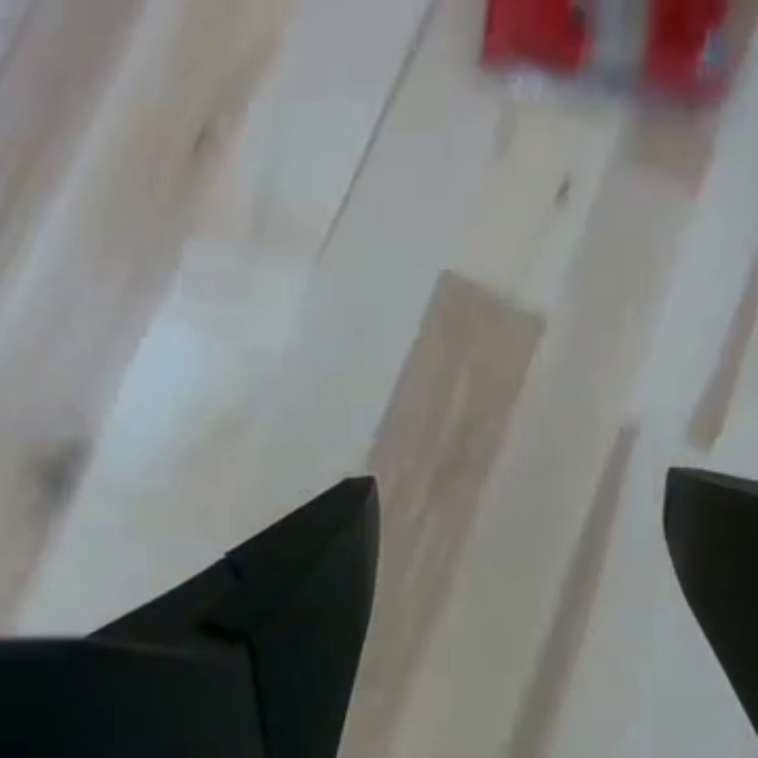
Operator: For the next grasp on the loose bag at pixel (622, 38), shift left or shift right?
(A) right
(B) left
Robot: (A)
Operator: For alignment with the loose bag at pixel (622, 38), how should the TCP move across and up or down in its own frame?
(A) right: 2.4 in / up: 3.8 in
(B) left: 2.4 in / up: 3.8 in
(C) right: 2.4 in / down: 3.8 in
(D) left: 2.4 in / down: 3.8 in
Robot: (A)
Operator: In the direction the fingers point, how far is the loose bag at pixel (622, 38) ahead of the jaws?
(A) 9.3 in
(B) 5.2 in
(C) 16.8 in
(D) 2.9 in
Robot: (A)
